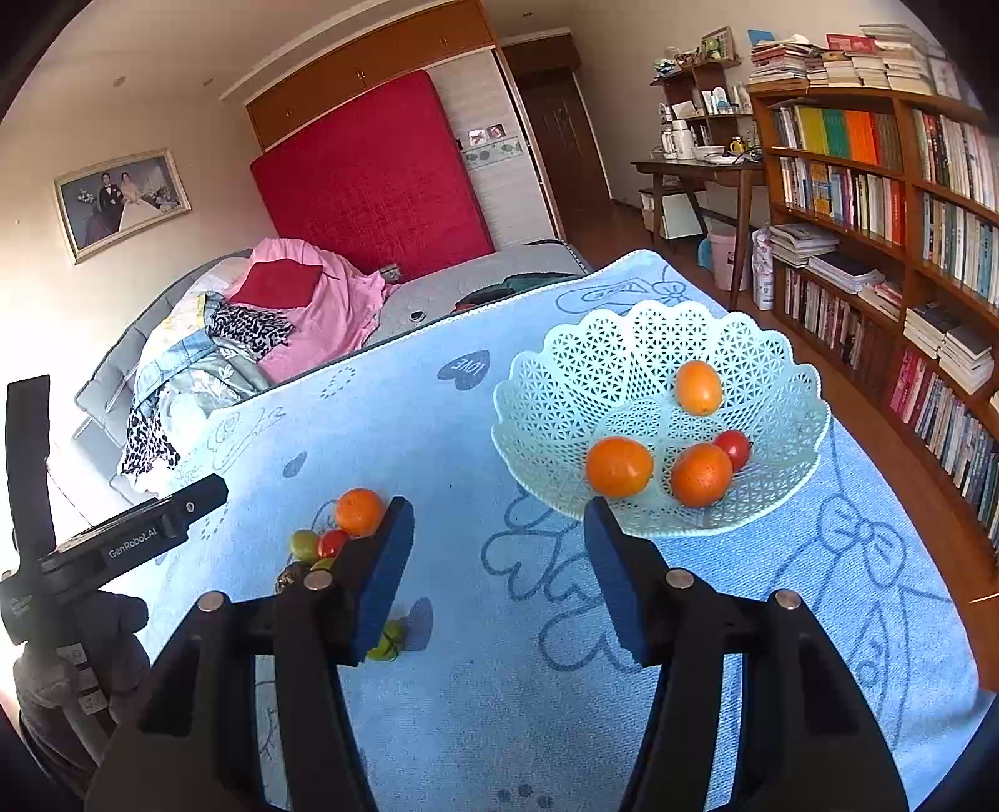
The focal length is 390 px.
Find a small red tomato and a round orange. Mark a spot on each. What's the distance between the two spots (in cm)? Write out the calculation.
Small red tomato: pixel (730, 441), depth ≈ 19.9 cm
Round orange: pixel (619, 463), depth ≈ 21.0 cm
Gap across the image ≈ 7.1 cm
Depth gap = 21.0 - 19.9 = 1.1 cm
Straight-line distance = √(gap across the image² + depth gap²) = √(7.1² + 1.1²) = 7.2 cm
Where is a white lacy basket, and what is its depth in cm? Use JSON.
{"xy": [601, 376], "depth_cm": 30.0}
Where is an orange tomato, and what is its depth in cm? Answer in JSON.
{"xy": [698, 385], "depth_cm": 24.0}
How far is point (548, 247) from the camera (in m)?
1.979
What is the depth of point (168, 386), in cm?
90.9
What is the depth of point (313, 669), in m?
0.050
